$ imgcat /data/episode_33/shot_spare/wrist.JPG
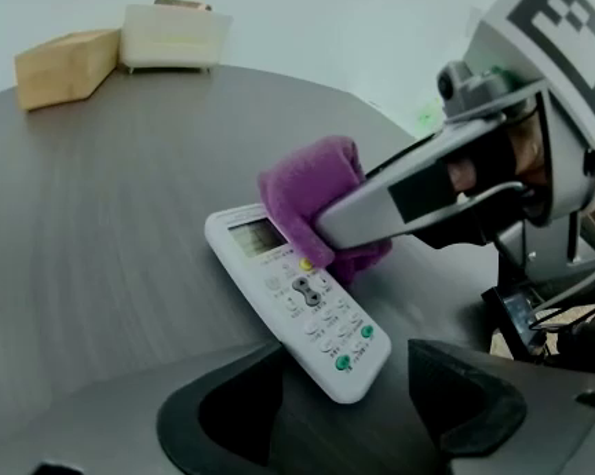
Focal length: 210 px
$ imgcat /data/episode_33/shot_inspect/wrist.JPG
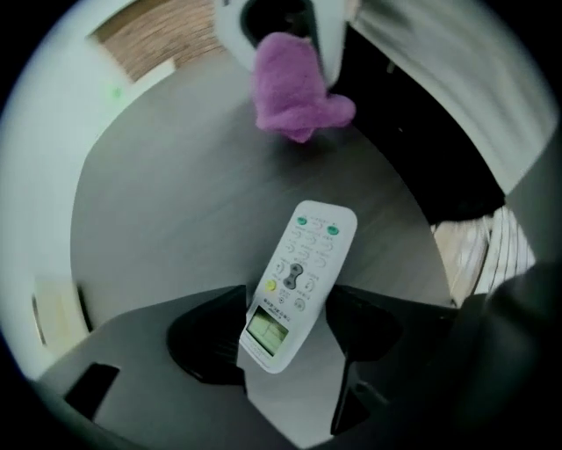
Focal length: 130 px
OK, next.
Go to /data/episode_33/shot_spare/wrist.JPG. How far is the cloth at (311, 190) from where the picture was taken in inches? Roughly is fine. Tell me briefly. About 5 inches.
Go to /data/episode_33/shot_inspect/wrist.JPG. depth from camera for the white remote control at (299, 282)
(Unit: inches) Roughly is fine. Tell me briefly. Roughly 3 inches from the viewpoint.
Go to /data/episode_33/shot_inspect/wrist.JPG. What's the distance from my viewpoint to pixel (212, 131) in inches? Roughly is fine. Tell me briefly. About 6 inches from the camera.
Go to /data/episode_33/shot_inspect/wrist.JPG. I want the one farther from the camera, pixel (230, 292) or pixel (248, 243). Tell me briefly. Pixel (248, 243) is the more distant one.
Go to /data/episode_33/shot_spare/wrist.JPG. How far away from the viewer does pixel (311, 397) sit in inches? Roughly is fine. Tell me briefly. Roughly 4 inches from the viewpoint.
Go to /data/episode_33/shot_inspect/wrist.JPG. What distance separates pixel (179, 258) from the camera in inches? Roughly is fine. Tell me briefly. I'd say 4 inches.
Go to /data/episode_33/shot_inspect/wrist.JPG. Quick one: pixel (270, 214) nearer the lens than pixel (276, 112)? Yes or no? No
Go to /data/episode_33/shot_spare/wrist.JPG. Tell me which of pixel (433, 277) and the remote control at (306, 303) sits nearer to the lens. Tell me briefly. The remote control at (306, 303) is nearer the lens.
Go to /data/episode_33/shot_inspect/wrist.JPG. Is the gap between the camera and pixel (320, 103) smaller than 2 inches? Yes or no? No
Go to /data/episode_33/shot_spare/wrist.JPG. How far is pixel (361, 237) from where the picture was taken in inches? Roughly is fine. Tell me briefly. Pixel (361, 237) sits about 4 inches away.
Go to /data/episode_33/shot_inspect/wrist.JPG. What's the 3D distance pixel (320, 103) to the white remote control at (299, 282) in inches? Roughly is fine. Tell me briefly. Just about 5 inches.
